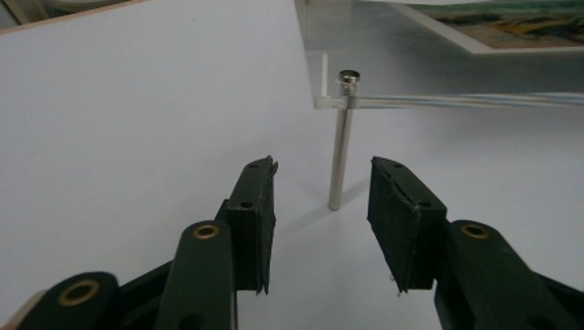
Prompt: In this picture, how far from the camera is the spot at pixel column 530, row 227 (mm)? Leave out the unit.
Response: 146

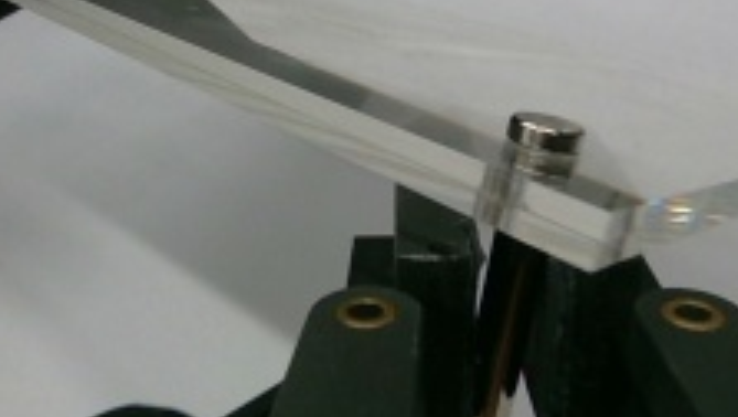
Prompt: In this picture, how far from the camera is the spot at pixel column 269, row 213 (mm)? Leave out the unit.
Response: 289

